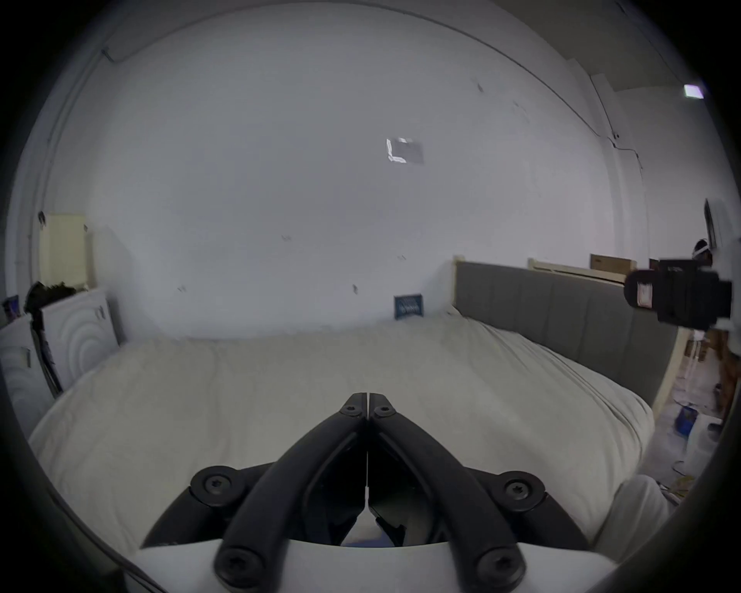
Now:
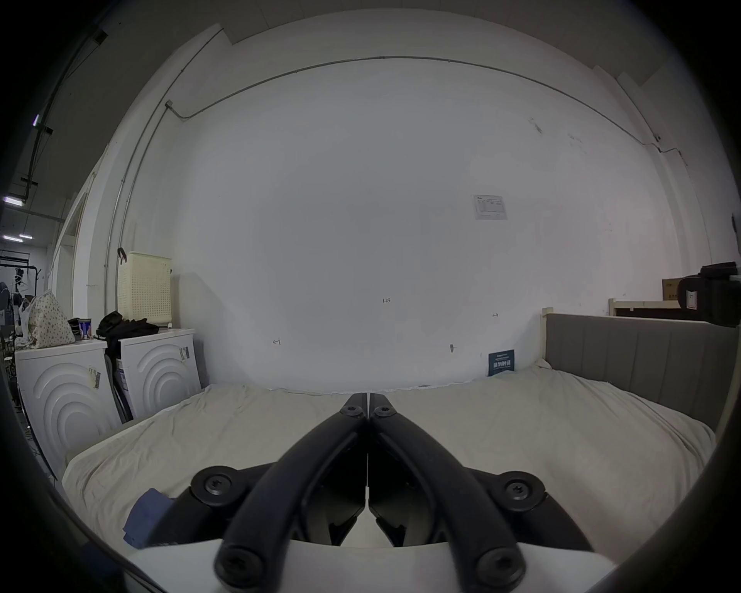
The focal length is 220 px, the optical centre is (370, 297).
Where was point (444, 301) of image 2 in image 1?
[347, 240]
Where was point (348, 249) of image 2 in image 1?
[252, 186]
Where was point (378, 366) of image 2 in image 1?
[280, 307]
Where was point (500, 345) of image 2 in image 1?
[407, 289]
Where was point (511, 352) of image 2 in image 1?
[419, 297]
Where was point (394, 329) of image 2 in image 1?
[295, 269]
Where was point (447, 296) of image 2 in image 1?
[350, 236]
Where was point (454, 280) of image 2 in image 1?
[359, 220]
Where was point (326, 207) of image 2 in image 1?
[234, 144]
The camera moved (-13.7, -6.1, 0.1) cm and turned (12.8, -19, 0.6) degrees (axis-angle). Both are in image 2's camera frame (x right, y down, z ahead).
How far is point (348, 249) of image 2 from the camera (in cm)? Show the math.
In image 1: (252, 186)
Lens distortion: too large to triangulate
Depth: about 116.6 cm
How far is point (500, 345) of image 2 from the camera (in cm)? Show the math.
In image 1: (407, 289)
Lens distortion: too large to triangulate
Depth: about 110.7 cm
